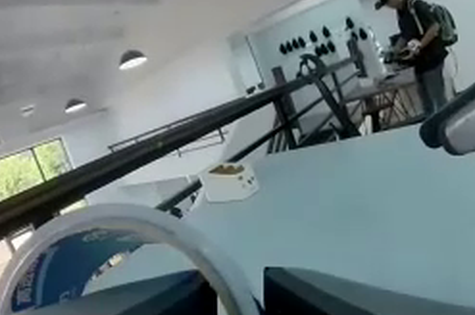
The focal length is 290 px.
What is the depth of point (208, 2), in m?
4.837
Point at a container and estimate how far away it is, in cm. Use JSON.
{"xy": [227, 185], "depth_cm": 83.0}
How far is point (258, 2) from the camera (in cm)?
448.3
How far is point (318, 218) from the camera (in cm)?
56.1
